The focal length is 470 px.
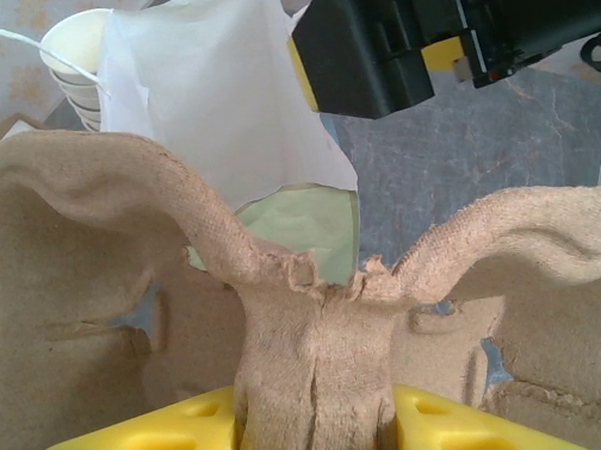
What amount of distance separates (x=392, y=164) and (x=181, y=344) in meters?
0.497

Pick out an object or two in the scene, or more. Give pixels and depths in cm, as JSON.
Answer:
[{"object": "pulp cup carrier", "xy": [315, 339], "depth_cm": 6.9}]

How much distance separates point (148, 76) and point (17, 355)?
320mm

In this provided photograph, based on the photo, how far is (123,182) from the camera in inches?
3.25

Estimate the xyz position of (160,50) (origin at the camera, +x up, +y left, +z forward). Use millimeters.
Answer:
(137, 110, 372)

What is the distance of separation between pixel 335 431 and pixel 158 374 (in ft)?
0.216

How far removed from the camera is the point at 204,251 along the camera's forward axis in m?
0.073

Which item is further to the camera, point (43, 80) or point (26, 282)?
point (43, 80)

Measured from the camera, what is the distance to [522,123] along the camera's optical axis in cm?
60.1

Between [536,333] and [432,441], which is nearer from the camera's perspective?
[432,441]

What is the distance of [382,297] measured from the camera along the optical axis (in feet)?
0.224

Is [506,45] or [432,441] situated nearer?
[432,441]

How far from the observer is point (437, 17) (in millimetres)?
173

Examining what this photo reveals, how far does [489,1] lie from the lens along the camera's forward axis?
0.589 feet

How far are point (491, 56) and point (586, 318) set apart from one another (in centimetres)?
11.9

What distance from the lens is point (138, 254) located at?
0.362 ft

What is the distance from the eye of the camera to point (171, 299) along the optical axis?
11.5 centimetres

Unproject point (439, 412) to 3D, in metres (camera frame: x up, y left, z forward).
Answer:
(-0.031, -0.023, 0.077)
